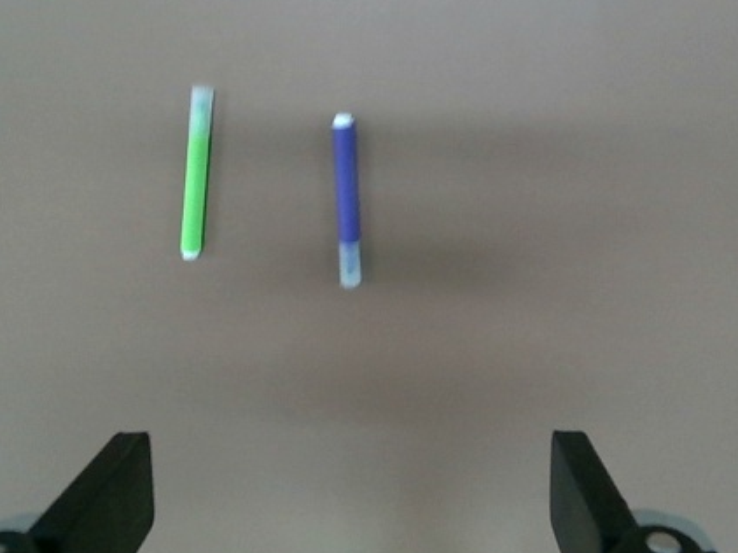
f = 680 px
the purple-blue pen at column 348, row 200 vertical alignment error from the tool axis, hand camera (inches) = 1 up
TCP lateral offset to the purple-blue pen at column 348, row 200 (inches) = 1 to the left
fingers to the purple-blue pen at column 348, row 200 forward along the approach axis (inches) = 14
